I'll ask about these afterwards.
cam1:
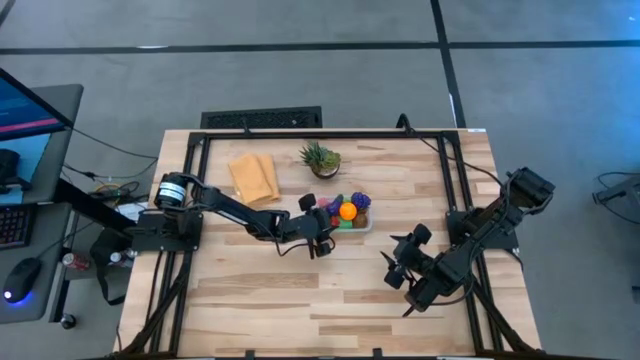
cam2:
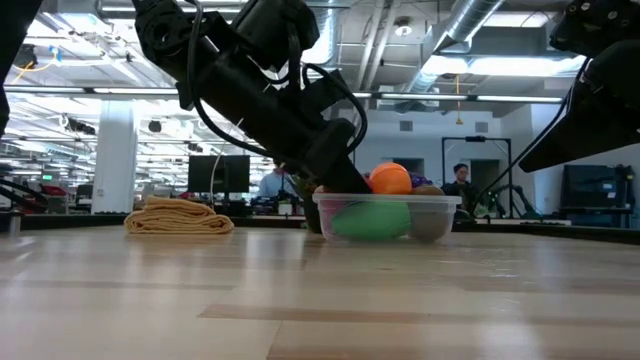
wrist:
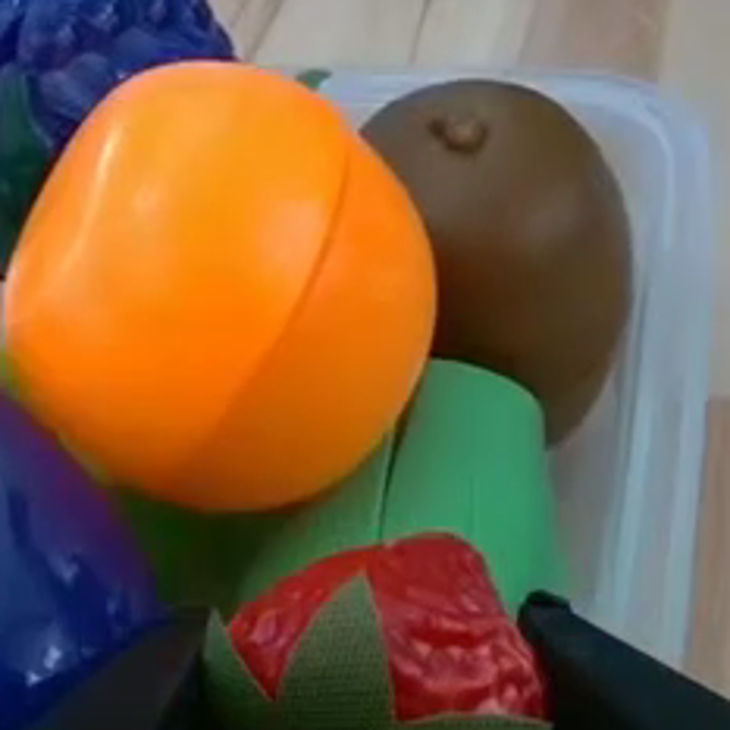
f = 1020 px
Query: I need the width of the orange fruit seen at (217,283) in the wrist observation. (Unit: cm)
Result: 5.0
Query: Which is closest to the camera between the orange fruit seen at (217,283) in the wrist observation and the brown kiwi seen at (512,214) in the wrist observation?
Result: orange fruit
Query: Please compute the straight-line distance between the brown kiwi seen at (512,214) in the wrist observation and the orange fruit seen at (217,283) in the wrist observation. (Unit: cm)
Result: 5.5
